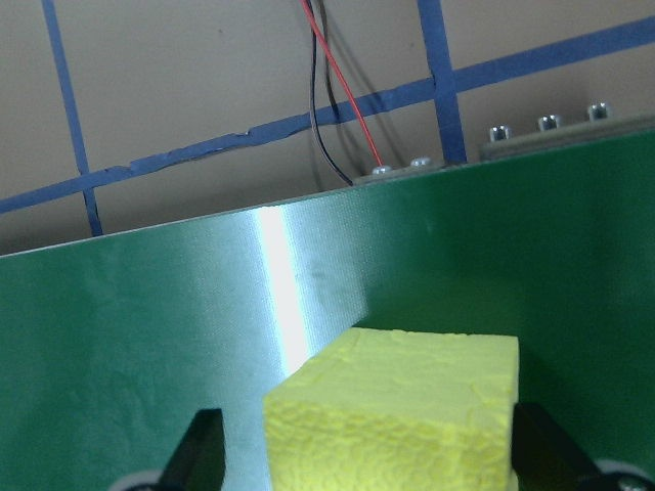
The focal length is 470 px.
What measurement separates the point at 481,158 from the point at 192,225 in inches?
5.11

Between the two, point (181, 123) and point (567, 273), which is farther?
point (181, 123)

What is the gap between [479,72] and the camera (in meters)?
0.208

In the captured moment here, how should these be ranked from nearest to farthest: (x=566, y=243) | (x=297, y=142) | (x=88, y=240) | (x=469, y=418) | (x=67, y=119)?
(x=469, y=418) → (x=566, y=243) → (x=88, y=240) → (x=297, y=142) → (x=67, y=119)

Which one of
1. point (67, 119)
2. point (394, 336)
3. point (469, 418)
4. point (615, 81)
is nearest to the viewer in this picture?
point (469, 418)

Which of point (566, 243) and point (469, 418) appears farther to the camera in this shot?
point (566, 243)

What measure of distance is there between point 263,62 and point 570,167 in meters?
0.169

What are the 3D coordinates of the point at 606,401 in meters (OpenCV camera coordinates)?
(0.084, 0.048, 0.144)

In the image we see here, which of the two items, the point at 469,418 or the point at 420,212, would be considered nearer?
the point at 469,418

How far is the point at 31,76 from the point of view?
0.319 m

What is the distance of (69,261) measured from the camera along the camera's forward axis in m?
0.232

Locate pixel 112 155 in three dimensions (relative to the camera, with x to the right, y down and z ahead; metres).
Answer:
(-0.139, -0.056, 0.301)

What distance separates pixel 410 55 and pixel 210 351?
16.1cm

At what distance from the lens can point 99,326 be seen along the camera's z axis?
22.9 cm

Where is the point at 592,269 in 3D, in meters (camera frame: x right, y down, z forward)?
(0.077, 0.007, 0.140)

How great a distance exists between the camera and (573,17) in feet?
0.629

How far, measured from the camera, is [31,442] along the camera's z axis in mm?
262

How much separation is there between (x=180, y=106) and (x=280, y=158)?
72 millimetres

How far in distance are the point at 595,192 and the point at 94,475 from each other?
26.2cm

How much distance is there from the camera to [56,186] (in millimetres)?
325

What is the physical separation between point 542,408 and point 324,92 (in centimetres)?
17.2

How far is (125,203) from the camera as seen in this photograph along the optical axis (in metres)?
0.302

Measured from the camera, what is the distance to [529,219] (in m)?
0.145
